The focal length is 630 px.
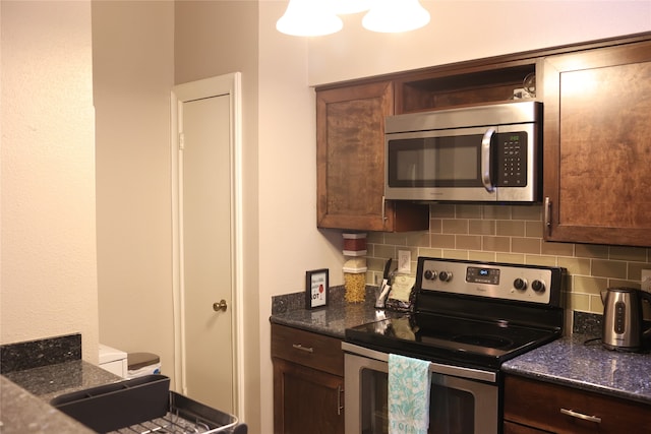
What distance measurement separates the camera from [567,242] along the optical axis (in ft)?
7.82

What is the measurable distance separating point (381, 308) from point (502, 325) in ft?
2.12

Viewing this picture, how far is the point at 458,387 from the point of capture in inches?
91.5

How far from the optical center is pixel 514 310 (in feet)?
9.07

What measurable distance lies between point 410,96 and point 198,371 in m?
1.83

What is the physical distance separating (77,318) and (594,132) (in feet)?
6.33

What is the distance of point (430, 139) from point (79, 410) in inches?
74.0

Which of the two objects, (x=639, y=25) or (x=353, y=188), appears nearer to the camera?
(x=639, y=25)

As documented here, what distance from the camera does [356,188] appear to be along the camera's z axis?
3096mm

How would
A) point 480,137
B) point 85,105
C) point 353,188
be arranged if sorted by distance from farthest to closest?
point 353,188, point 480,137, point 85,105

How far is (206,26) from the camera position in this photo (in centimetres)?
325

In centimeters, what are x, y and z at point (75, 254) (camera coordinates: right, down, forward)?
(-82, 12, 206)

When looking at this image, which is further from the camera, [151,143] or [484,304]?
[151,143]

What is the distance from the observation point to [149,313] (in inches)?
134

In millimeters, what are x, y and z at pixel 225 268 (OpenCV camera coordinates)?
(-510, 264, 3180)

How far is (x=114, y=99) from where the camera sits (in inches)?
127

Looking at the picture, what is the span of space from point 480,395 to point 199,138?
1.93 m

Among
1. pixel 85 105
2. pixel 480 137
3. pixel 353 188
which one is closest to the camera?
pixel 85 105

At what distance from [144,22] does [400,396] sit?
232 cm

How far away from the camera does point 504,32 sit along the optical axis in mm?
2494

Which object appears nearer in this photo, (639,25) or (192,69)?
(639,25)

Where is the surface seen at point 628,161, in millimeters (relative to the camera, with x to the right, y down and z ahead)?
(1075, -199, 2221)

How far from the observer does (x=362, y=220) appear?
10.1 ft
